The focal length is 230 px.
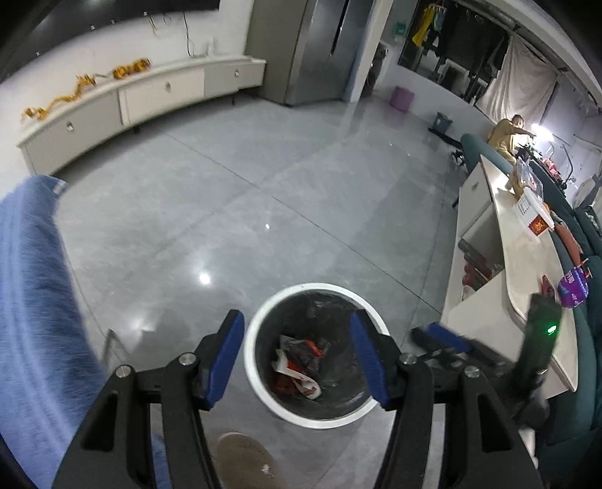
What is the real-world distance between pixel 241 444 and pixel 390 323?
1.861ft

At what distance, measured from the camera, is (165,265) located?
641mm

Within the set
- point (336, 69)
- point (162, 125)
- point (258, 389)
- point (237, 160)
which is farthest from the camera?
point (336, 69)

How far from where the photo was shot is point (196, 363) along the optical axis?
0.243ft

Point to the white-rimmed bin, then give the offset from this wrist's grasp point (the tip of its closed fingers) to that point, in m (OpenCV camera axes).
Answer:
(256, 327), offset (-0.063, 0.080, 0.209)

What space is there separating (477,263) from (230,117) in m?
1.657

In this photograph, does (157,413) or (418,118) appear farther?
(418,118)

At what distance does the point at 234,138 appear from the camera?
3.840 feet

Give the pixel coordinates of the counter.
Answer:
[527,271]

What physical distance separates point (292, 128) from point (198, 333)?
135.2 centimetres

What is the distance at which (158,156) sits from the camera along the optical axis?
96.6 centimetres

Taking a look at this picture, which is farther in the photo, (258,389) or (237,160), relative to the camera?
(237,160)

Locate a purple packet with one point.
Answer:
(573, 287)

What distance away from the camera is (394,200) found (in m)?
1.110

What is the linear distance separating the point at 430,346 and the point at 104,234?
3.240 feet

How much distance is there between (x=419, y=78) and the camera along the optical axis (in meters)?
2.311

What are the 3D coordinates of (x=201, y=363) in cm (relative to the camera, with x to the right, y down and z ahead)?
(-3.7, 4.3, 7.6)

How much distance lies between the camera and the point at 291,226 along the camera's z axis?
844mm

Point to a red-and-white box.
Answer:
[534, 218]

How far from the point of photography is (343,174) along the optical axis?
44.89 inches

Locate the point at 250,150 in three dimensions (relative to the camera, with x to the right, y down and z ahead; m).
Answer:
(-0.248, -0.541, 1.113)
